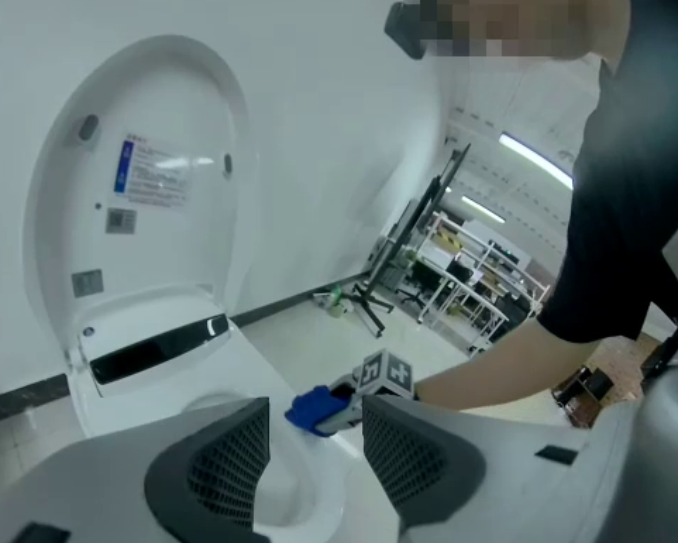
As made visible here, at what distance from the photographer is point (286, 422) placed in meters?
0.397

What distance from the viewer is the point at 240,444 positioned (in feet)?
0.230

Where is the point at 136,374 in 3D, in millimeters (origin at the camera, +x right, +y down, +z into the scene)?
(-383, 188, 272)

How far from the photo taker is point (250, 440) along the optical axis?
79 mm

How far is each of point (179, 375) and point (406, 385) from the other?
45.1 cm

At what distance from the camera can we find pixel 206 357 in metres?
0.422

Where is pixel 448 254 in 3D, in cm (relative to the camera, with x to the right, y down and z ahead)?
(144.8, -23.9, 268.1)

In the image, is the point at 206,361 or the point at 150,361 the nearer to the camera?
the point at 150,361

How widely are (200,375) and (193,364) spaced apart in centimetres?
3.1

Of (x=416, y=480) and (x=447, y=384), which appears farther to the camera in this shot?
(x=447, y=384)

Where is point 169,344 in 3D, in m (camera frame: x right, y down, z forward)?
(-0.357, 0.150, 0.353)

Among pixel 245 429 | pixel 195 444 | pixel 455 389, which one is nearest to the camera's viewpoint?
pixel 195 444

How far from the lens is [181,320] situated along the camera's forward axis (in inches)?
15.78

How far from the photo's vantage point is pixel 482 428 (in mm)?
62

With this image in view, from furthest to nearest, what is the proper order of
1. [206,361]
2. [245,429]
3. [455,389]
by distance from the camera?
[206,361]
[455,389]
[245,429]

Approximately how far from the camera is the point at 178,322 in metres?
0.393

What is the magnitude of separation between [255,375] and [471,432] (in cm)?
52.5

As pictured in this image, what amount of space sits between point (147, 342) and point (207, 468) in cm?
43.1

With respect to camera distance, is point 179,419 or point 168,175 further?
point 168,175

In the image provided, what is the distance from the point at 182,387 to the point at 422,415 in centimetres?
47.6

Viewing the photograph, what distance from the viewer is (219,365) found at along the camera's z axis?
43.0 centimetres

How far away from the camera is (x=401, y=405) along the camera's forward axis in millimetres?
92

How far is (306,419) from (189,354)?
297 millimetres
